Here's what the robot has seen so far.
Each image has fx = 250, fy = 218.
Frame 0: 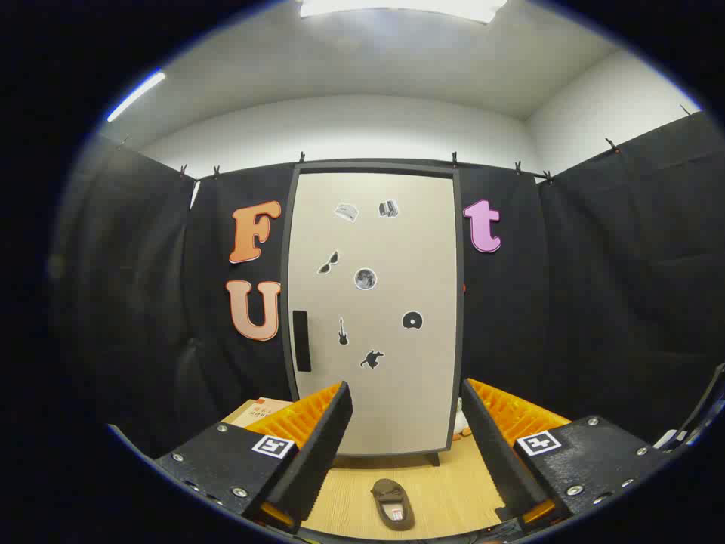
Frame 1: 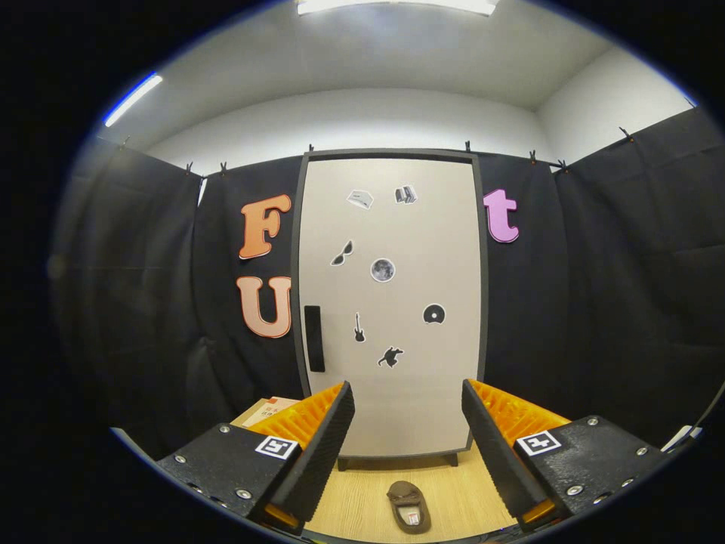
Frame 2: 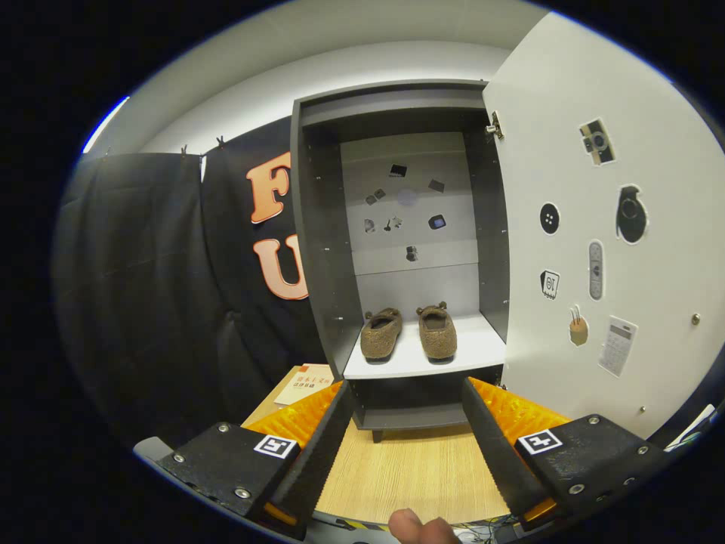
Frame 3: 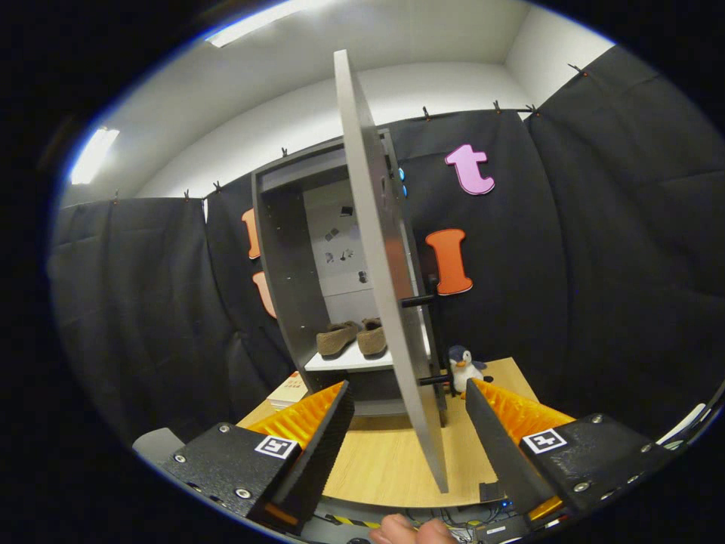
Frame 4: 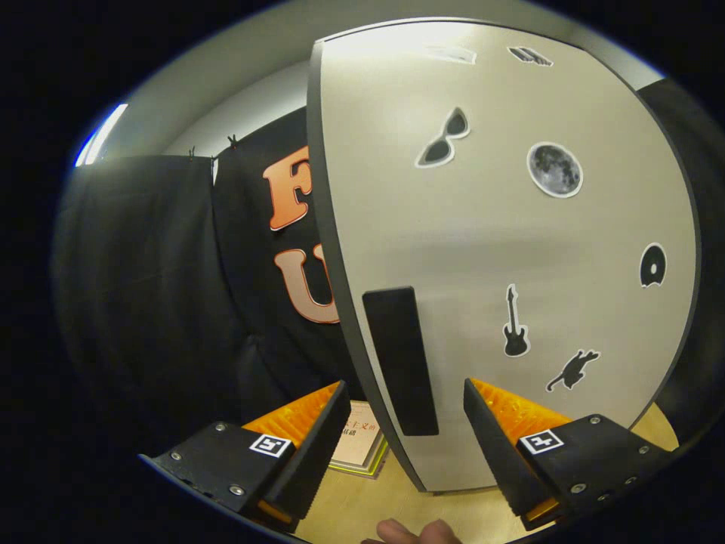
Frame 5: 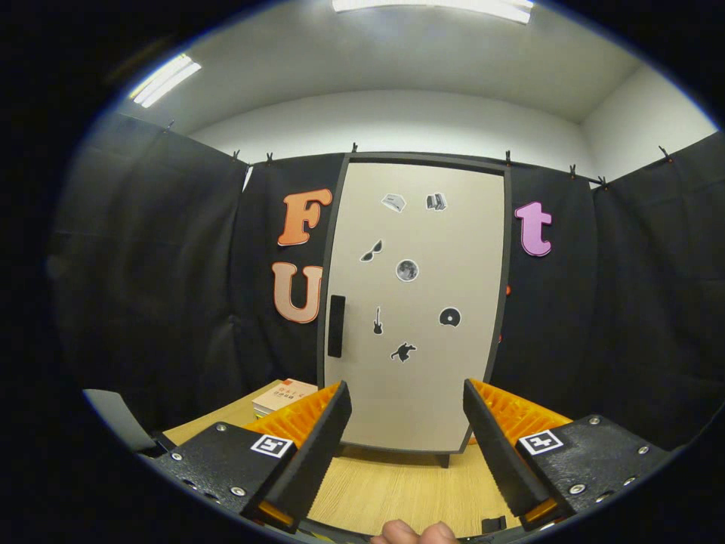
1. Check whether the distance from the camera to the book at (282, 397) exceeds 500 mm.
yes
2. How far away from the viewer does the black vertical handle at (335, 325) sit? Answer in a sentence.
Measured from the camera, the black vertical handle at (335, 325) is 401 mm away.
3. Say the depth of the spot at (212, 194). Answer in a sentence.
Along the camera's viewing axis, the spot at (212, 194) is 1046 mm out.
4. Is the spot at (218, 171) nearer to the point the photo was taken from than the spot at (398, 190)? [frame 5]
no
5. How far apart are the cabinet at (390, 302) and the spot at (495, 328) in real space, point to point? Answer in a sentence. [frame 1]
The spot at (495, 328) lies at a distance from the cabinet at (390, 302) of about 794 mm.
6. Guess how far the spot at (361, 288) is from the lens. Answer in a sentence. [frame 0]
Along the camera's viewing axis, the spot at (361, 288) is 477 mm out.
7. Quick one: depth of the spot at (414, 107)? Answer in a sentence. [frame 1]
From the lens, the spot at (414, 107) is about 1203 mm away.
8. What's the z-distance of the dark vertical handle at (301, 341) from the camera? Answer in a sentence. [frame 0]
The range from the camera to the dark vertical handle at (301, 341) is 446 mm.
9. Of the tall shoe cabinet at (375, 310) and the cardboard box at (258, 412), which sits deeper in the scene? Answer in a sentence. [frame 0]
Of the tall shoe cabinet at (375, 310) and the cardboard box at (258, 412), the one farther from the camera is the cardboard box.
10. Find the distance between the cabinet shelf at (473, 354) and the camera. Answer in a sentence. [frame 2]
The cabinet shelf at (473, 354) appears at a camera distance of 425 mm.
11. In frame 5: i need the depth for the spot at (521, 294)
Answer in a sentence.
The range from the camera to the spot at (521, 294) is 848 mm.
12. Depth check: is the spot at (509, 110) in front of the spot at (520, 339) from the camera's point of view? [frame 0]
no
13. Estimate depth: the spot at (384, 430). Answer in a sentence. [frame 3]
The z-distance from the camera to the spot at (384, 430) is 606 mm.
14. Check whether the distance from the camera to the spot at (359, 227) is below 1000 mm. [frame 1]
yes
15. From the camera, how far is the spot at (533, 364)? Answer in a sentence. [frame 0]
Looking through the camera, the spot at (533, 364) is about 901 mm away.
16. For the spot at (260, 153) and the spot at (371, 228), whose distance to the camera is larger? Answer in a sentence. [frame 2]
In terms of distance to the camera, between the spot at (260, 153) and the spot at (371, 228) the larger belongs to the spot at (260, 153).
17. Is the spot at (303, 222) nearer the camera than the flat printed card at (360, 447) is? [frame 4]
no
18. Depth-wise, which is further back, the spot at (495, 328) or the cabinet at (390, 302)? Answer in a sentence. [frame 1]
Comparing how far the spot at (495, 328) and the cabinet at (390, 302) are from the camera, the farther is the spot at (495, 328).
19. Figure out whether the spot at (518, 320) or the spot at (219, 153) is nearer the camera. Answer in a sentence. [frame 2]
Between the spot at (219, 153) and the spot at (518, 320), the one more in the foreground is the spot at (518, 320).
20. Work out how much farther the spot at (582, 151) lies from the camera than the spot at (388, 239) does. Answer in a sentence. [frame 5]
Behind the spot at (388, 239), at a greater camera distance, sits the spot at (582, 151), by 437 mm.
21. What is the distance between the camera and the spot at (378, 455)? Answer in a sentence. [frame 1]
The spot at (378, 455) has a depth from the camera of 430 mm.
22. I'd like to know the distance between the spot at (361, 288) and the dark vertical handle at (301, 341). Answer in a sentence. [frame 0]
The actual distance between the spot at (361, 288) and the dark vertical handle at (301, 341) is close to 165 mm.
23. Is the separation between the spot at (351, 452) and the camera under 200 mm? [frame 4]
no
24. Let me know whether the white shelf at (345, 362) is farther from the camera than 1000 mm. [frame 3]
no
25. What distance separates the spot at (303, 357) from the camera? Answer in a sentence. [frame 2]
The estimated depth of the spot at (303, 357) from the camera is 1002 mm.
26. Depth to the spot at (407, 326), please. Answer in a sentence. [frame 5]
The spot at (407, 326) lies at roughly 377 mm from the camera.
